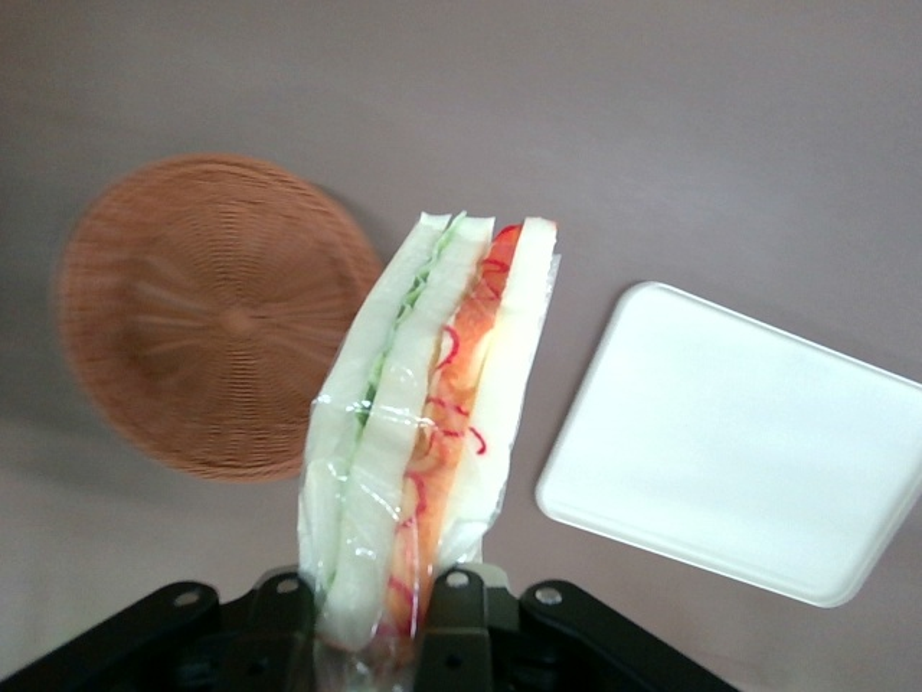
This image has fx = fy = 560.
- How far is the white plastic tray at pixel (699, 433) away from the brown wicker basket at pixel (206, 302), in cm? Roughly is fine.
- 50 centimeters.
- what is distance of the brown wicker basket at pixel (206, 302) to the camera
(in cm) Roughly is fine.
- 53 centimeters.
